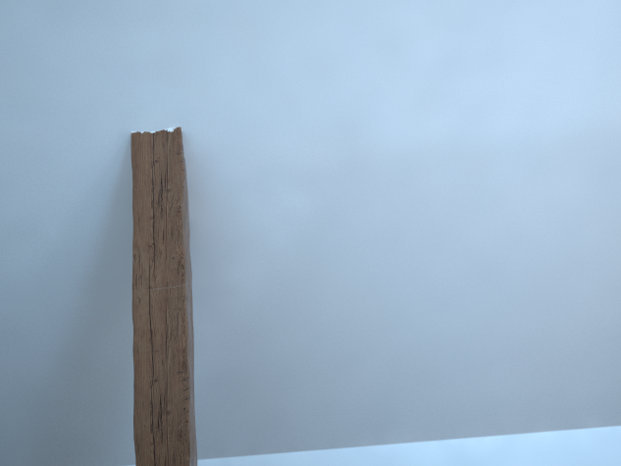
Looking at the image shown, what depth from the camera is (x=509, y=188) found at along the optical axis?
2777 millimetres

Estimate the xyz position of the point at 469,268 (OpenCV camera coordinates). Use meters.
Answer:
(0.53, 0.12, 2.89)

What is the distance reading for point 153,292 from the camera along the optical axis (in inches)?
102

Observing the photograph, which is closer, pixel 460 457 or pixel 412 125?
pixel 412 125

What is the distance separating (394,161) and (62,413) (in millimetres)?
1416

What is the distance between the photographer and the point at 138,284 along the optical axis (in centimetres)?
260

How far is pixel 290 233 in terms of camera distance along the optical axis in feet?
9.24

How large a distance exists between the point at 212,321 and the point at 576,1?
1.55m

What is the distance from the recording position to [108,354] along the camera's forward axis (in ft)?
9.74

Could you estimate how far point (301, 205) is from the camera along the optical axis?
278cm

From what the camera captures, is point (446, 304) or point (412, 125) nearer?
point (412, 125)

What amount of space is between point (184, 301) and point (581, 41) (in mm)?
1429

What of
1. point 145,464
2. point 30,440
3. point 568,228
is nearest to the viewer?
point 145,464

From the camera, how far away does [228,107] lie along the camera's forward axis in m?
2.64

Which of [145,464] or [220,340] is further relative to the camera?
[220,340]

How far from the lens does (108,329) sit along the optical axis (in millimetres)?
2931

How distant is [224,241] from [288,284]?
0.84 feet

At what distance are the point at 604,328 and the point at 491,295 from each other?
0.44 m

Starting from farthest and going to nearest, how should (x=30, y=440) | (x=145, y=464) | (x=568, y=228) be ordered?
(x=30, y=440) → (x=568, y=228) → (x=145, y=464)

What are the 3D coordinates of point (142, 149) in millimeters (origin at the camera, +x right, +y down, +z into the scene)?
(-503, -252, 2658)

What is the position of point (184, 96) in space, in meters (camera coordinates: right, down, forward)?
(-0.37, -0.41, 2.63)

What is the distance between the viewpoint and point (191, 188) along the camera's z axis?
2.75 meters

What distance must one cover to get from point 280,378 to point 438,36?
1.27m
